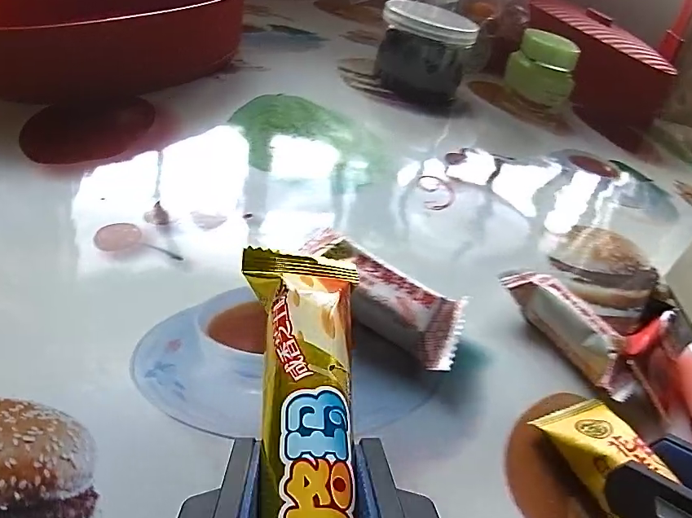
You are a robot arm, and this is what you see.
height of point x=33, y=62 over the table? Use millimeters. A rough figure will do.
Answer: Its height is 31 millimeters.
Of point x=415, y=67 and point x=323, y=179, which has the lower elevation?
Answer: Point x=323, y=179 is lower.
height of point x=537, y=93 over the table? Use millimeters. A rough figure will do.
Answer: Its height is 15 millimeters.
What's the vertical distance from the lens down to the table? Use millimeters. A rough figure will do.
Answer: It's 144 millimeters up.
